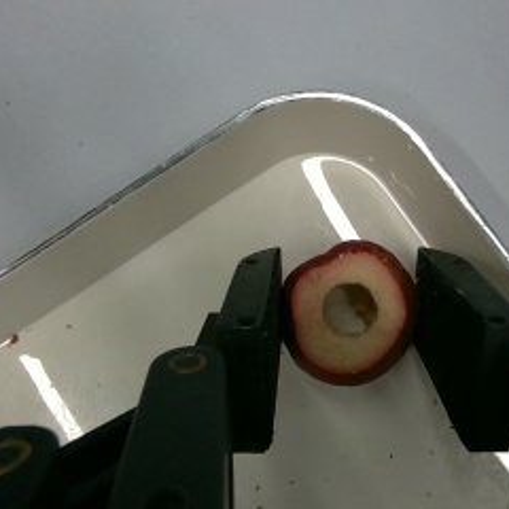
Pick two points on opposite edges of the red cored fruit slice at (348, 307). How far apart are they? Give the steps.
Actual size ≈ 2.9 cm
Opposite edges: (348, 242), (348, 384)
Size in pixels = 384 - 242 = 142 px
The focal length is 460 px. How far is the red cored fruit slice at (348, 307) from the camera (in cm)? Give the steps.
Depth = focal length · actual size / size in pixels = 460 · 2.9 / 142 = 9.4 cm
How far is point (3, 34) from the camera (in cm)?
13.8
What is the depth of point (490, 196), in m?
0.118
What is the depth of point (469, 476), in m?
0.105
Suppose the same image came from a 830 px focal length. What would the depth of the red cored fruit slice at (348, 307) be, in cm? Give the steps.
Depth = focal length · actual size / size in pixels = 830 · 2.9 / 142 = 17.0 cm
